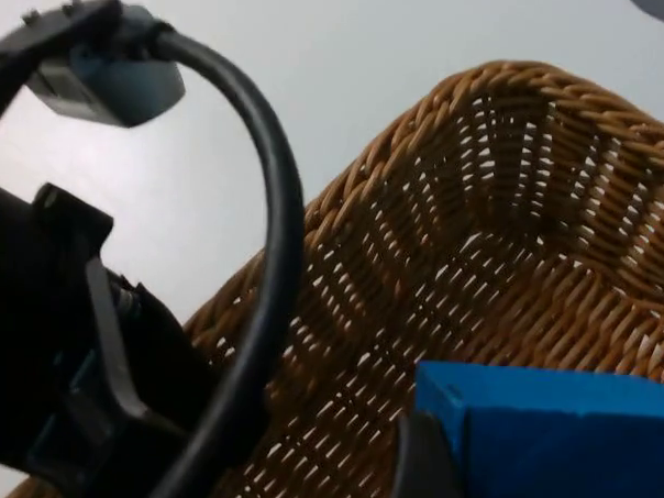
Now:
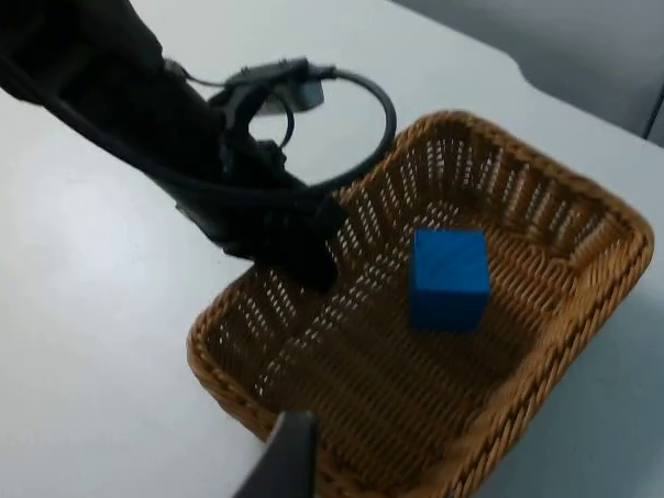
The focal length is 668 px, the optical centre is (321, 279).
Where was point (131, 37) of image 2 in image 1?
moved
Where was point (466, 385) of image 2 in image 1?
out of view
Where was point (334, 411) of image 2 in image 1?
out of view
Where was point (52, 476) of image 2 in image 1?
out of view
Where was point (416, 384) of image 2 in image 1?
out of view
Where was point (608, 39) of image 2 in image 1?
out of view
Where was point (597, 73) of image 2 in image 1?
out of view
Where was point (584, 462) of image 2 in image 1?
out of view
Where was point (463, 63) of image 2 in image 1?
out of view
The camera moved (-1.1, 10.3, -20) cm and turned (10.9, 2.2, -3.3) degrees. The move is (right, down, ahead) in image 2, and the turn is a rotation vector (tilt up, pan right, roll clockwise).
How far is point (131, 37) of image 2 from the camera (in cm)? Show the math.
Match in image 1: it moved, so can't triangulate
Estimated depth ~ 32.8 cm
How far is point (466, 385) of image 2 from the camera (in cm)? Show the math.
Match in image 1: out of view, so can't triangulate
Estimated depth ~ 48.7 cm
